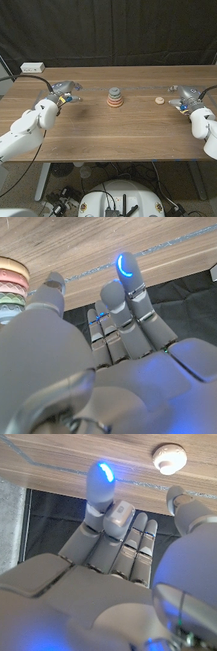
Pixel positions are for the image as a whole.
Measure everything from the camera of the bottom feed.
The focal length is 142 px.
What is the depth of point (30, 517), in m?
0.636
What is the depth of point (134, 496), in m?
0.444
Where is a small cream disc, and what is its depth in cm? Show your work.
Position in the image: (169, 458)
Edge pixels: (160, 447), (179, 469)
Size in pixels = √((179 − 160)² + (469 − 447)²) = 29 px
Real size ≈ 4.3 cm
Depth = focal length × real size / size in pixels = 142 × 4.3 / 29 = 21.1 cm
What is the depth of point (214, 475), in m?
0.255
